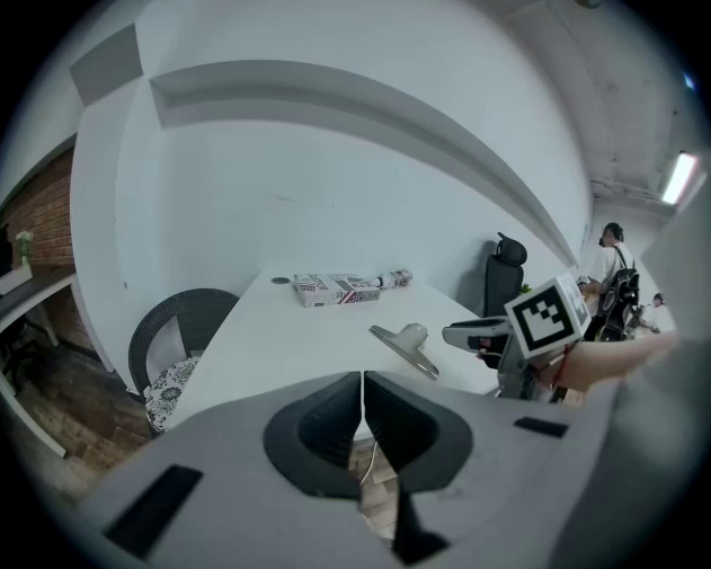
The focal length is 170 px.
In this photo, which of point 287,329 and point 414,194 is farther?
point 414,194

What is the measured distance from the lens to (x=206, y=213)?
491 mm

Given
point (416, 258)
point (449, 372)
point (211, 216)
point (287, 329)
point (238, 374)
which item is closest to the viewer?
point (238, 374)

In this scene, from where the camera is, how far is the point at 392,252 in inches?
30.01

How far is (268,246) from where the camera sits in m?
0.60

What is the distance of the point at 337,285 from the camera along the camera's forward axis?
53.5 cm

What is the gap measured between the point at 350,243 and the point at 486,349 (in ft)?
1.97

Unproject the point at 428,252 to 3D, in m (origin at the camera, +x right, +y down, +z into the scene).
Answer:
(0.372, -0.162, 0.817)

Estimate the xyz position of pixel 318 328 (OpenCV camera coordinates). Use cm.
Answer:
(-8.3, 9.8, 36.9)

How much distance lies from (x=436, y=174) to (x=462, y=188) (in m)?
0.19

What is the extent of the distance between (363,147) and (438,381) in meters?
0.79

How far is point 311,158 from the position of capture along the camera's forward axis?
53.3cm

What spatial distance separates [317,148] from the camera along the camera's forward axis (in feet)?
1.72

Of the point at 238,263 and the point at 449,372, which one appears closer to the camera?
the point at 449,372

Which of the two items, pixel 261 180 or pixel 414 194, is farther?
pixel 414 194

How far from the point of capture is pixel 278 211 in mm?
573

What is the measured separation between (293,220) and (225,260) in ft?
1.02

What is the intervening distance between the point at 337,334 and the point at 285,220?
18.62 inches

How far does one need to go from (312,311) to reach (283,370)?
19.8 cm

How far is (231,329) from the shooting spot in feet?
0.99

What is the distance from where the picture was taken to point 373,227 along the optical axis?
69.4 centimetres

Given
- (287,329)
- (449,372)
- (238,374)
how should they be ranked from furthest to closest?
(287,329), (449,372), (238,374)

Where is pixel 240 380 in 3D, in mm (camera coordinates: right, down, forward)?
(-171, 142, 205)
